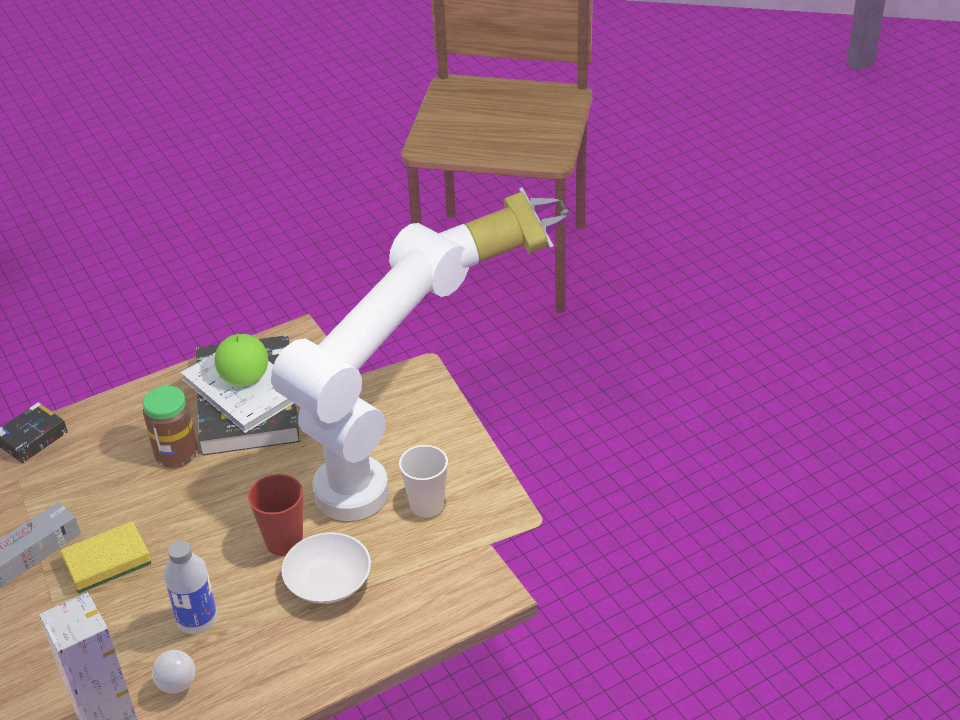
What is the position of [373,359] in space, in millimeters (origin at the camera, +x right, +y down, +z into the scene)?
(-277, -1, 3778)

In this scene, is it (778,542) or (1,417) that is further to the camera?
(1,417)

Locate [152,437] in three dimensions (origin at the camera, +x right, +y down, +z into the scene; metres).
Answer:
(-0.499, 0.118, 2.216)

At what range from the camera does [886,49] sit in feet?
15.94

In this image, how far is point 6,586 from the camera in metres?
2.09

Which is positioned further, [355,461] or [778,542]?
[778,542]

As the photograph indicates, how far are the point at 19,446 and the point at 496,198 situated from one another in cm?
225.6

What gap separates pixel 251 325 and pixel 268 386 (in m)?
1.61

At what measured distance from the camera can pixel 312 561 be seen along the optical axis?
2.10m

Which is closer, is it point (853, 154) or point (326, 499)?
point (326, 499)

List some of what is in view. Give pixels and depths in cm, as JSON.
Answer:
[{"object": "jar", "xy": [169, 426], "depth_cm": 219.2}, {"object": "cup", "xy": [278, 511], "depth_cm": 213.1}]

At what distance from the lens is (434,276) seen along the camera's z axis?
7.258 ft

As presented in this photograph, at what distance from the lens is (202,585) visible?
6.444ft

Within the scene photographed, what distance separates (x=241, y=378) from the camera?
2276 millimetres

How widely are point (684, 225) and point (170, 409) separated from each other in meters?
2.29

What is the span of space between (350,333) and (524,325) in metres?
1.84

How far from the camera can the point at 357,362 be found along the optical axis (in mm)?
2039

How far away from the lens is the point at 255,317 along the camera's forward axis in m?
3.92
